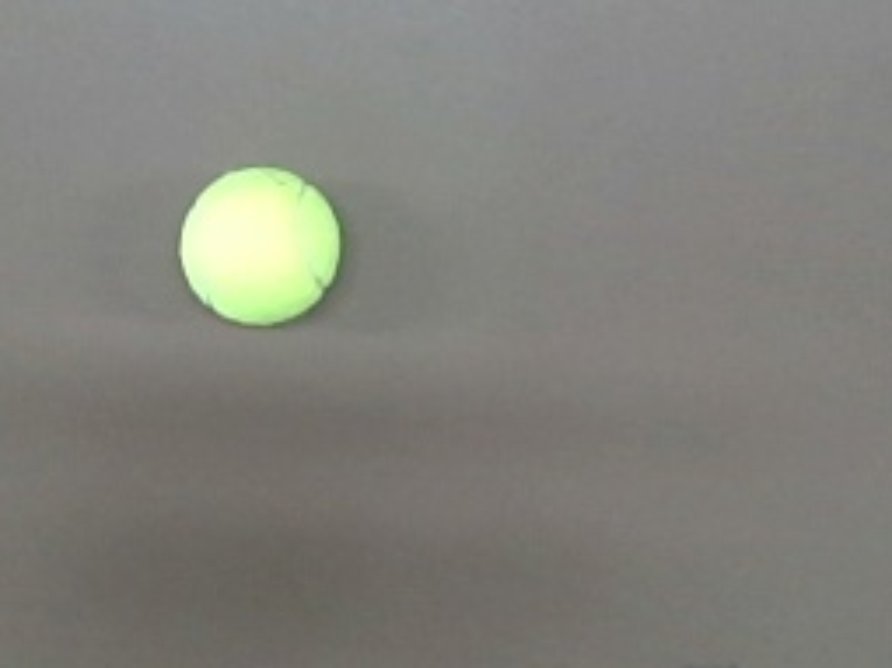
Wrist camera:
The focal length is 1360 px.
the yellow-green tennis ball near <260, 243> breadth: 2.5 in.
